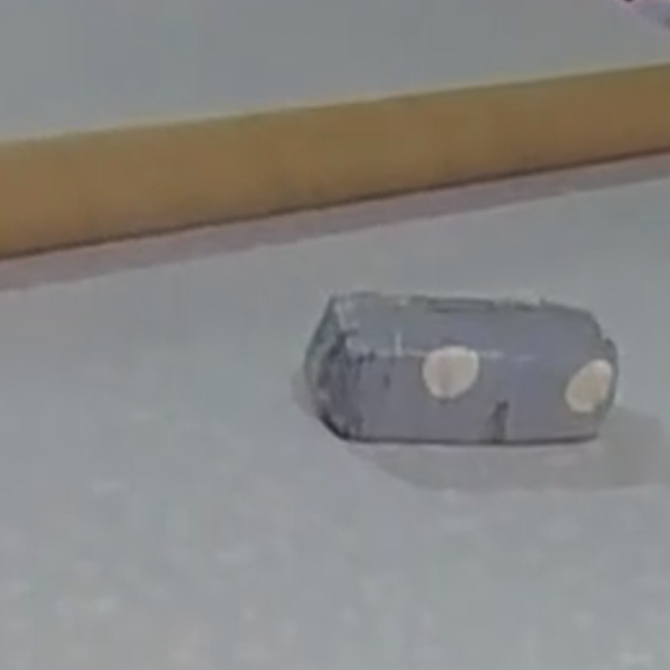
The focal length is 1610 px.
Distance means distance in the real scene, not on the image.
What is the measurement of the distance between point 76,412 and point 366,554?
0.30 meters

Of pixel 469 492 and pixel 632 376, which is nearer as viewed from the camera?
pixel 469 492

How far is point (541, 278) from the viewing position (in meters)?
1.62

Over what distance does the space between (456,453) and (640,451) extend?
154 millimetres

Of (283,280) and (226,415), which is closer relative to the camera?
(226,415)

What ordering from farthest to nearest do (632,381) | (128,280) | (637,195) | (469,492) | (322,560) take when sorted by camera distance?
(637,195), (128,280), (632,381), (469,492), (322,560)

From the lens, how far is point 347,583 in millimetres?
1098

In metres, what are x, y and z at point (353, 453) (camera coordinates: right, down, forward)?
(0.015, 0.095, 1.280)

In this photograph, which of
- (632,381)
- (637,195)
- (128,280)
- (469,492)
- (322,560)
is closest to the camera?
(322,560)

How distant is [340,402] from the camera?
129.0 centimetres

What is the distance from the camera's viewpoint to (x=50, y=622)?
1069 mm

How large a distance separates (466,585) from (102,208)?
66.5 centimetres

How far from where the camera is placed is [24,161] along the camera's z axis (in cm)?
155.7

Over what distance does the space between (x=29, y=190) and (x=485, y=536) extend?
0.63 m

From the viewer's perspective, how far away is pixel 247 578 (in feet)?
3.62

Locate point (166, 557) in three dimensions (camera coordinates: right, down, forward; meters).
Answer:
(-0.117, 0.156, 1.137)

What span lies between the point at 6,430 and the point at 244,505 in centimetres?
20.4

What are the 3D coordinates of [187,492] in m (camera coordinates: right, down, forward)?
(-0.110, 0.119, 1.222)

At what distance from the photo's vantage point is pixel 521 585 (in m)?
1.12

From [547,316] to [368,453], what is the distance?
18.5 cm

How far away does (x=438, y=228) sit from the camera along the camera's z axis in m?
1.65

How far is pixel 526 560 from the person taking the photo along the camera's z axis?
115.2 cm

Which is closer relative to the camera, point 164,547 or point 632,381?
point 164,547
